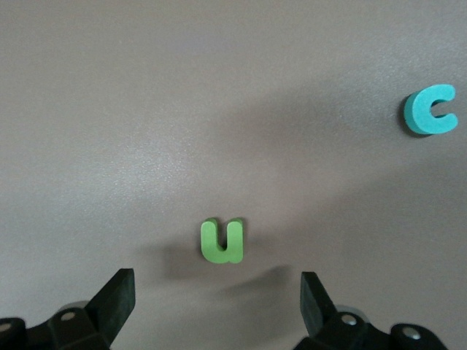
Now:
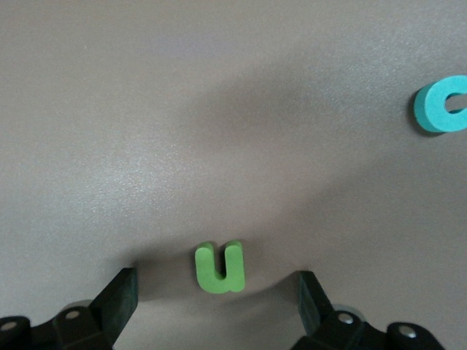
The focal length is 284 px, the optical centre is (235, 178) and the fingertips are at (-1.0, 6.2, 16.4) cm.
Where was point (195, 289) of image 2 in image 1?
[199, 258]
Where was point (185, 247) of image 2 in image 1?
[192, 222]
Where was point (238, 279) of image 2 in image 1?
[237, 252]
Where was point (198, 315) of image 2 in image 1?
[199, 283]
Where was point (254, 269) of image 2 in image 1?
[252, 246]
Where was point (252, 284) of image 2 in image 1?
[249, 259]
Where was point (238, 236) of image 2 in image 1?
[240, 215]
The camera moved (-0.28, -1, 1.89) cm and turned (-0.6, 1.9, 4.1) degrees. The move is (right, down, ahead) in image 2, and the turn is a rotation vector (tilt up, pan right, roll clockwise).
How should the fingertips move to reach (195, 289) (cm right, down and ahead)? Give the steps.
In image 1: (199, 258)
Lens distortion: small
Without the rotation = (199, 258) rotated by (0.6, -1.9, -4.1) degrees = (195, 258)
Disparity in y = 258 - 289 = -31 px
Pixels from centre = 258 - 178 = 80 px
Depth = (focal length · move down - pixels from centre · move ahead) / disparity = (284 · (-1) - 80 · 1.89) / (-31) = (-284 - 151.2) / (-31) = -435.2 / (-31) = 14.0 cm
Right of the camera = (x - centre x) · depth / focal length = (195 - 235) · 14.0 / 284 = -2.0 cm
Down from the camera = (y - centre y) · depth / focal length = (289 - 178) · 14.0 / 284 = 5.5 cm
From the fingertips = (right, down, depth) - fingertips = (-2.0, 5.5, 14.0) - (-1.0, 6.2, 16.4) = (-1.0, -0.7, -2.4) cm
If I closed now, would that point be between the fingertips? yes
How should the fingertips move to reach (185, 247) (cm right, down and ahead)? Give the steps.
In image 1: (192, 222)
Lens distortion: small
Without the rotation = (192, 222) rotated by (0.6, -1.9, -4.1) degrees = (186, 222)
Disparity in y = 222 - 247 = -25 px
Pixels from centre = 222 - 178 = 44 px
Depth = (focal length · move down - pixels from centre · move ahead) / disparity = (284 · (-1) - 44 · 1.89) / (-25) = (-284 - 83.16) / (-25) = -367.16 / (-25) = 14.7 cm
Right of the camera = (x - centre x) · depth / focal length = (185 - 235) · 14.7 / 284 = -2.6 cm
Down from the camera = (y - centre y) · depth / focal length = (247 - 178) · 14.7 / 284 = 3.6 cm
From the fingertips = (right, down, depth) - fingertips = (-2.6, 3.6, 14.7) - (-1.0, 6.2, 16.4) = (-1.6, -2.6, -1.7) cm
If I closed now, would that point be between the fingertips? no
